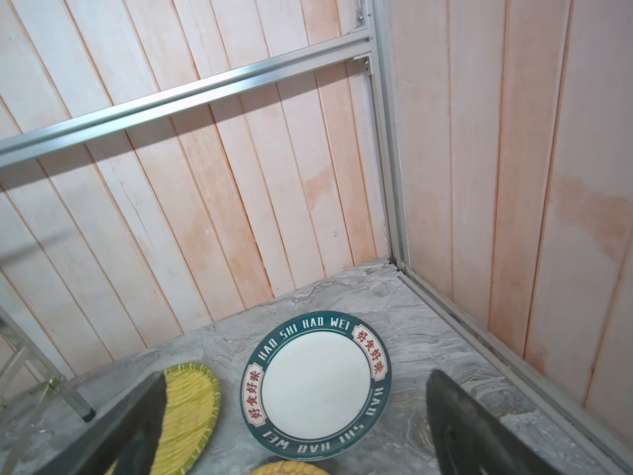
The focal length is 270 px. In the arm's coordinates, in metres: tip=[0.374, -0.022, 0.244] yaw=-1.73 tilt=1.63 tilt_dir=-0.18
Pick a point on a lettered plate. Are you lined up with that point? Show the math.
Lettered plate: pixel (316, 387)
Going straight down, the gripper lands: below the image
Gap right in the image ~ -0.042 m
Gap up in the image ~ 0.196 m
Image right, in the arm's axes = (cos(yaw), sin(yaw)) = (cos(-1.73), sin(-1.73)) = (-0.159, -0.987)
Image up, in the arm's axes = (-sin(yaw), cos(yaw)) = (0.987, -0.159)
Move = gap right * image right + gap up * image up = -0.042 * (-0.159, -0.987) + 0.196 * (0.987, -0.159) = (0.200, 0.010) m
Goal = tip + move = (0.374, -0.022) + (0.200, 0.010) = (0.574, -0.012) m
Length of the move = sqrt(0.200**2 + 0.010**2) = 0.200 m
Lined up (within 0.02 m)? 0.200 >= 0.02, so no
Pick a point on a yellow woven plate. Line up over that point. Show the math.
Yellow woven plate: pixel (187, 412)
Going straight down, the gripper lands: below the image
Gap right in the image ~ -0.229 m
Gap up in the image ~ 0.190 m
Image right, in the arm's axes = (cos(yaw), sin(yaw)) = (cos(-1.73), sin(-1.73)) = (-0.159, -0.987)
Image up, in the arm's axes = (-sin(yaw), cos(yaw)) = (0.987, -0.159)
Move = gap right * image right + gap up * image up = -0.229 * (-0.159, -0.987) + 0.190 * (0.987, -0.159) = (0.224, 0.196) m
Goal = tip + move = (0.374, -0.022) + (0.224, 0.196) = (0.598, 0.174) m
Length of the move = sqrt(0.224**2 + 0.196**2) = 0.298 m
Lined up already (within 0.02 m)? 0.298 >= 0.02, so no
